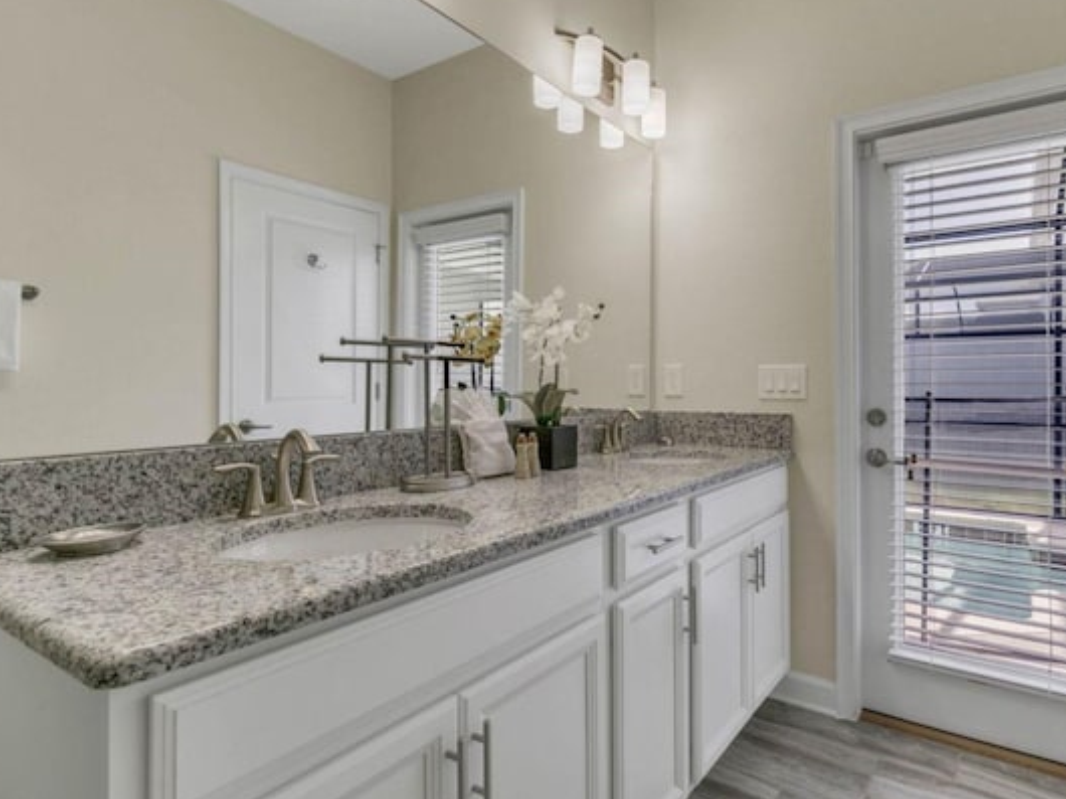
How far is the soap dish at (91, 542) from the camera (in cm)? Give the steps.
Endpoints: (40, 544), (141, 534)
Actual size ≈ 14.4 cm
Size in pixels = √((141 − 40)² + (544 − 534)²) = 101 px
Focal length ≈ 640 px
Distance = focal length × actual size ÷ size in pixels = 640 × 14.4 ÷ 101 = 91.2 cm
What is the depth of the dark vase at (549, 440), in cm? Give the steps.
Endpoints: (511, 440), (578, 440)
Actual size ≈ 19.7 cm
Size in pixels = 578 − 511 = 67 px
Distance = focal length × actual size ÷ size in pixels = 640 × 19.7 ÷ 67 = 188.2 cm
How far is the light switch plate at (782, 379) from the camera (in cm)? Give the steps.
Endpoints: (757, 381), (806, 381)
Actual size ≈ 17.6 cm
Size in pixels = 806 − 757 = 49 px
Distance = focal length × actual size ÷ size in pixels = 640 × 17.6 ÷ 49 = 229.9 cm
